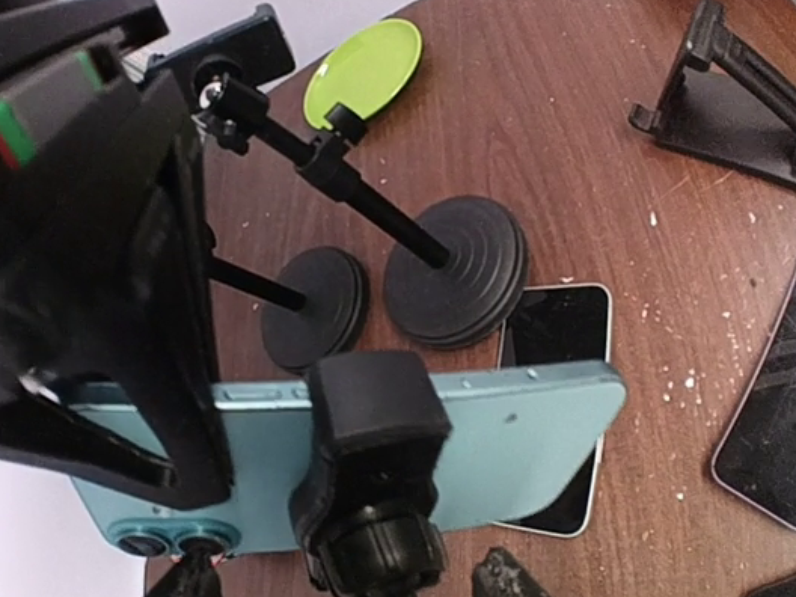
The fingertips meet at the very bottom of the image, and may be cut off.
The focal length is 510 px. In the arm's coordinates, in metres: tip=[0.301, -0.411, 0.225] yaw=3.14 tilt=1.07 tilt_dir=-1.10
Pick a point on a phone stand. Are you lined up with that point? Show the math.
Phone stand: at (742, 119)
Spot straight below the gripper: (377, 573)
Error right in the picture ≈ 0.161 m
Error up in the picture ≈ 0.223 m
Picture right, in the arm's axes = (cos(yaw), sin(yaw)) = (cos(3.14), sin(3.14)) = (-1.000, 0.002)
Picture up, in the arm's axes = (-sin(yaw), cos(yaw)) = (-0.002, -1.000)
Move = error right × picture right + error up × picture up = 0.161 × (-1.000, 0.002) + 0.223 × (-0.002, -1.000) = (-0.161, -0.223) m
Target = tip + move = (0.301, -0.411) + (-0.161, -0.223) = (0.140, -0.634) m
Distance to move = √((-0.161)² + (-0.223)²) = 0.275 m
Lined up (within 0.02 m)? 0.275 ≥ 0.02, so no
